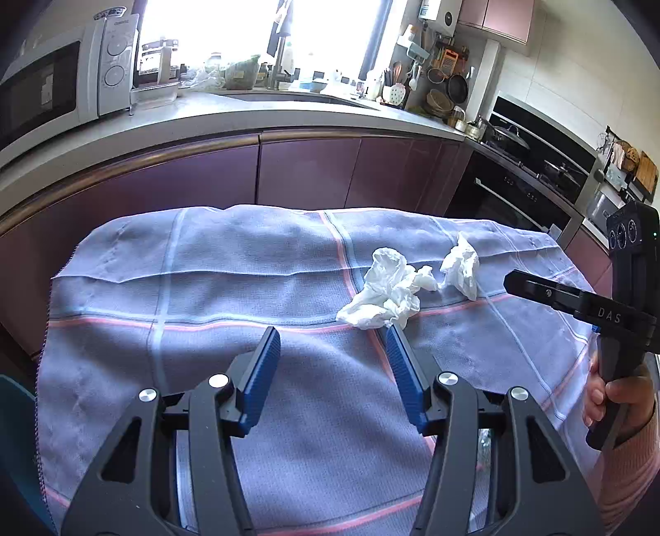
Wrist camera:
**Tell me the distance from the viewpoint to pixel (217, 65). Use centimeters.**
63.4 centimeters.

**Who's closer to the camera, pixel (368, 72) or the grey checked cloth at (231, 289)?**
The grey checked cloth at (231, 289).

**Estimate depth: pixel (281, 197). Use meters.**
0.603 meters.

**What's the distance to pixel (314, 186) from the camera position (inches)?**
26.2 inches.

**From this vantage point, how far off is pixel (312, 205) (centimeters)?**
70.8 centimeters.

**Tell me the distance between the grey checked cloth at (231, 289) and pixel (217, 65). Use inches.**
36.9 inches.

